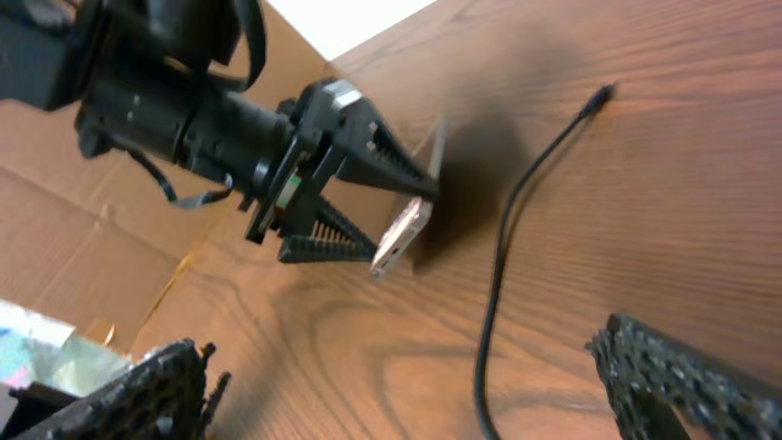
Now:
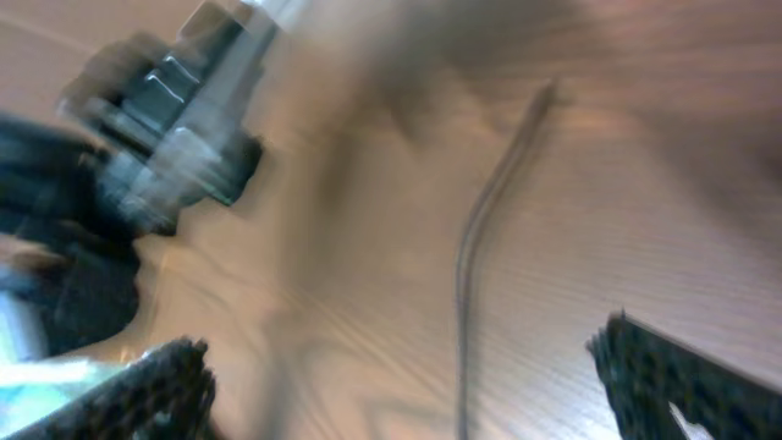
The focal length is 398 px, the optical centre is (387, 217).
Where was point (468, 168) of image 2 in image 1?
[525, 149]
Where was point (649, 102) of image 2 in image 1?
[694, 89]
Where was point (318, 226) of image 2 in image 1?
[362, 210]
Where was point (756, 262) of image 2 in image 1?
out of view
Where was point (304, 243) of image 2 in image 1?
hidden
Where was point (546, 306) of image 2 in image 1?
[586, 240]
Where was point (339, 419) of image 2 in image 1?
[338, 373]
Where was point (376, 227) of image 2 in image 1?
hidden
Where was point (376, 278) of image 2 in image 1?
hidden
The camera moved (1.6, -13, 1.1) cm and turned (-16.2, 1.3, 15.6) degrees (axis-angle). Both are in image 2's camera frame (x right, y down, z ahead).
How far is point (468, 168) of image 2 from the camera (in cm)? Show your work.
In image 1: (525, 149)
Lens distortion: small
Corrected for the turn = (525, 149) rotated by (16.2, -1.3, -15.6) degrees = (487, -13)
Parallax in y = -13 - 168 = -181 px
Pixels from centre = -13 - 217 = -230 px
Depth = (focal length * move down - pixels from centre * move ahead) / parallax = (398 * (-13) - (-230) * 1.1) / (-181) = (-5174 - (-253)) / (-181) = -4921 / (-181) = 27.2 cm
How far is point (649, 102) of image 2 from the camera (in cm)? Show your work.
In image 1: (694, 89)
Lens distortion: small
Corrected for the turn = (694, 89) rotated by (16.2, -1.3, -15.6) degrees = (664, -143)
Parallax in y = -143 - 102 = -245 px
Pixels from centre = -143 - 217 = -360 px
Depth = (focal length * move down - pixels from centre * move ahead) / parallax = (398 * (-13) - (-360) * 1.1) / (-245) = (-5174 - (-396)) / (-245) = -4778 / (-245) = 19.5 cm
